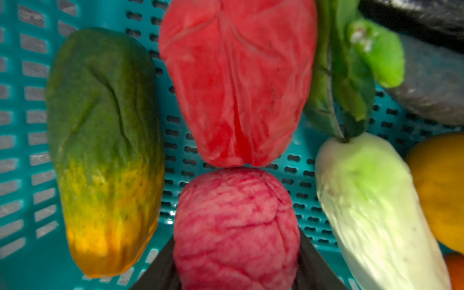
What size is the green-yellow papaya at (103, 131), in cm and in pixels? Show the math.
Actual size ≈ 12.1 cm
Edges: (93, 28), (119, 274)
Size in pixels = √((119 - 93)² + (274 - 28)²) = 247 px
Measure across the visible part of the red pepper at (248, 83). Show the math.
Actual size ≈ 5.2 cm
Edges: (173, 83), (310, 83)
Size in pixels = 310 - 173 = 137 px
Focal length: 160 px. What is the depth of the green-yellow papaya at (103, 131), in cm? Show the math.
Distance from the camera = focal length × actual size / size in pixels = 160 × 12.1 / 247 = 7.8 cm
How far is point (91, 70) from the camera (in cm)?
7.3
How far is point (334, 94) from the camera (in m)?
0.076
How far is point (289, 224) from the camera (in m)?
0.072
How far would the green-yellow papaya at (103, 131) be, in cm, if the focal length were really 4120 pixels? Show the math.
Distance from the camera = focal length × actual size / size in pixels = 4120 × 12.1 / 247 = 201.8 cm
